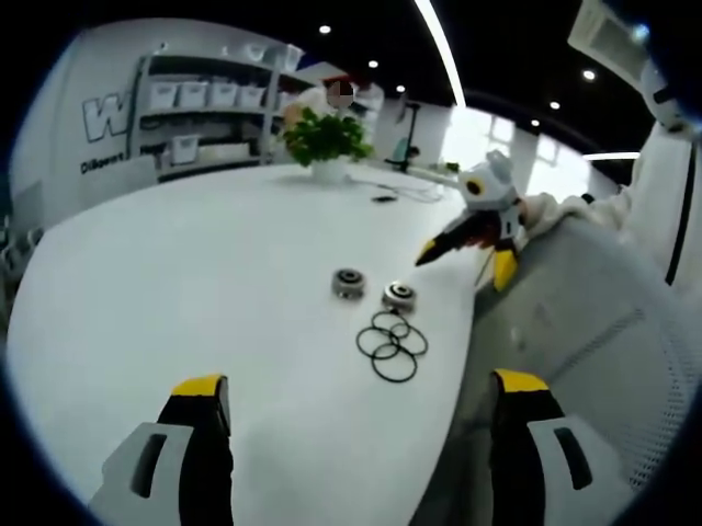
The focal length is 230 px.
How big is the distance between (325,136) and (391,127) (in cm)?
481.4

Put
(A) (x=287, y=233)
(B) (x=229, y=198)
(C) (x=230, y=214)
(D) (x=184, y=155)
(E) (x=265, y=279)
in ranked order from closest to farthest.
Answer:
(E) (x=265, y=279), (A) (x=287, y=233), (C) (x=230, y=214), (B) (x=229, y=198), (D) (x=184, y=155)

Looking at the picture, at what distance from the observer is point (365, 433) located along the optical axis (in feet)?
0.461

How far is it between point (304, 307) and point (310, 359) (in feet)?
0.239

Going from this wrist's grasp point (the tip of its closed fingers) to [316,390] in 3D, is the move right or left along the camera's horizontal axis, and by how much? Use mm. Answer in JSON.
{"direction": "left", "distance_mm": 36}

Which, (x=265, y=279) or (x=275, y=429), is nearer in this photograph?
(x=275, y=429)

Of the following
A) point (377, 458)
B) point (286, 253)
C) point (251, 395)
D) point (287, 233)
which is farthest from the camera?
point (287, 233)

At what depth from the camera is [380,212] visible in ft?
2.072

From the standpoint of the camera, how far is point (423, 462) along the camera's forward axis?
121 millimetres

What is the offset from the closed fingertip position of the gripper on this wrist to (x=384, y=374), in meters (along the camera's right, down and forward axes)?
(0.021, 0.036, 0.077)

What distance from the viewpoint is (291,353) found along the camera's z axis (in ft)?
0.640

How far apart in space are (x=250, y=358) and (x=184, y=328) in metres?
0.084

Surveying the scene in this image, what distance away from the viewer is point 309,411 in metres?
0.150

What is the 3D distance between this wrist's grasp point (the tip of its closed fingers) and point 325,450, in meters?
0.072

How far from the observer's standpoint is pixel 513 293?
0.907ft

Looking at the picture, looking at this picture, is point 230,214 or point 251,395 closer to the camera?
point 251,395

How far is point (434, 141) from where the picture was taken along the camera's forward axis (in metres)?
4.523

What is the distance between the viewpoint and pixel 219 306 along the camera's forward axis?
0.734 feet

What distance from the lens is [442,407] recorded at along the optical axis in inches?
6.55

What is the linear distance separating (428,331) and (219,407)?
0.742 ft

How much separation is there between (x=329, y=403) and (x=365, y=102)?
4.619m

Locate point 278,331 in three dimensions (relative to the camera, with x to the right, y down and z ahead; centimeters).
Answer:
(-7.7, 6.1, 21.4)

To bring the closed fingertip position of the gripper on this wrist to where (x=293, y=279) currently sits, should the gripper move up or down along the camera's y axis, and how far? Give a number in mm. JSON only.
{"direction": "up", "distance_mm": 44}

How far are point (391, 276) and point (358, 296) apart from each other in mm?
79

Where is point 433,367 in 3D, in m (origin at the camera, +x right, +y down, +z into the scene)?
(0.075, 0.096, 0.205)

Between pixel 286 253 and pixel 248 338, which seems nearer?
pixel 248 338

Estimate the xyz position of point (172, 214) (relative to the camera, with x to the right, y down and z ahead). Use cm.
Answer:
(-44.6, -13.3, 42.5)
